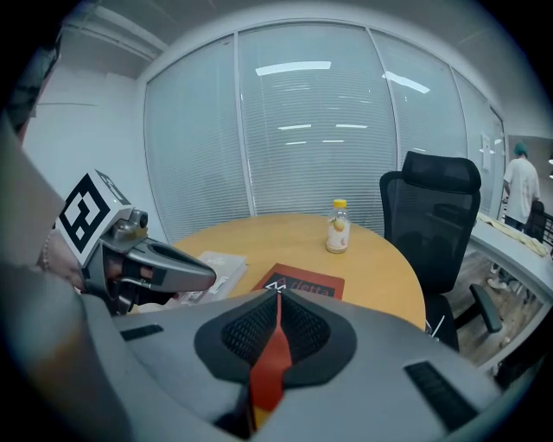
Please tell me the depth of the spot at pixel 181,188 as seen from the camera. Depth: 0.963 m.
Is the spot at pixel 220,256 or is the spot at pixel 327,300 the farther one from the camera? It would be the spot at pixel 220,256.
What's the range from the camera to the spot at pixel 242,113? It's roughly 0.728 m from the lens.
